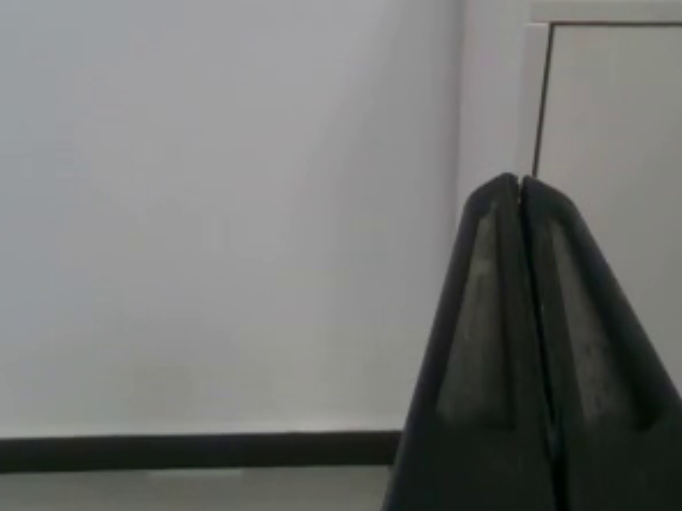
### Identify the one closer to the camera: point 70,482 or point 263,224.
Point 263,224 is nearer.

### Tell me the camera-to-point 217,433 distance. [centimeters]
71.4 cm, roughly.

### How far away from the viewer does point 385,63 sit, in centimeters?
About 43.7 cm.

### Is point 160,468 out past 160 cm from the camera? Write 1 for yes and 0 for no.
0

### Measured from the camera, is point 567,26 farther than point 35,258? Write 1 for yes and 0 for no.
0

